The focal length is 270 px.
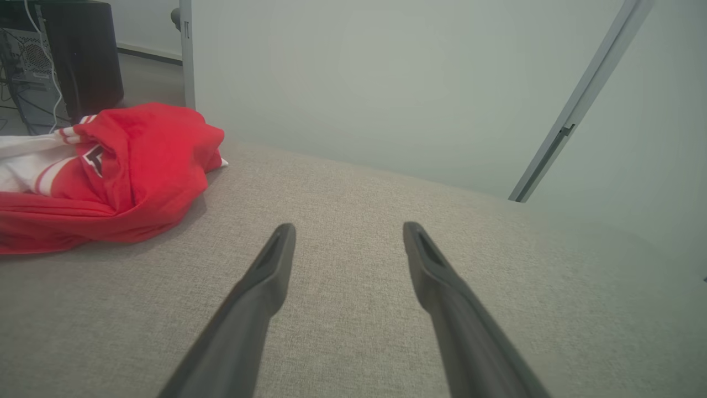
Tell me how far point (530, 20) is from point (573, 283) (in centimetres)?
59.7

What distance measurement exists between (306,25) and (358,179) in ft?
1.358

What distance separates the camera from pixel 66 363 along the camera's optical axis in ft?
0.494

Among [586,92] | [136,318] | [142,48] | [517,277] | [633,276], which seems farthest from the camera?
[142,48]

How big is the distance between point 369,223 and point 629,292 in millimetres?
371

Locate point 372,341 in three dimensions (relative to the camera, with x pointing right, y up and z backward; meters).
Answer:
(0.013, -0.099, -0.205)

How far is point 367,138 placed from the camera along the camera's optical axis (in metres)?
0.733

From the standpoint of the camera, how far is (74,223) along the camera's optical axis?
18.1cm

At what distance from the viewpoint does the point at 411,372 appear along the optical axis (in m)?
0.194

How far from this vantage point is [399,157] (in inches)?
30.02

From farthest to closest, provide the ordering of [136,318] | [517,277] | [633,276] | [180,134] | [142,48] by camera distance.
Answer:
1. [142,48]
2. [633,276]
3. [517,277]
4. [180,134]
5. [136,318]

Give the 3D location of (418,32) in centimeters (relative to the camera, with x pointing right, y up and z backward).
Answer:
(14.6, 40.7, -60.1)

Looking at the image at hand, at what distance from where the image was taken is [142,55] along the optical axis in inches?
82.17

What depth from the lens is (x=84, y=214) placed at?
0.183 metres

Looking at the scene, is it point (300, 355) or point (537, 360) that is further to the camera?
point (537, 360)

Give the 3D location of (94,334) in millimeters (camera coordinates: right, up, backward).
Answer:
(-170, -80, -166)

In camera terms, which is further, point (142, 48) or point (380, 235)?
point (142, 48)

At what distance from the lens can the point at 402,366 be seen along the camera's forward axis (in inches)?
7.71

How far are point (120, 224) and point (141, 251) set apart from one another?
0.114 feet

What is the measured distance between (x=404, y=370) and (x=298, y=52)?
2.186ft

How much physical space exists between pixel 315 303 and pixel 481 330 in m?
0.176

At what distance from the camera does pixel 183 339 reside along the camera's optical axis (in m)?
0.177

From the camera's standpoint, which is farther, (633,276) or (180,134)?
(633,276)
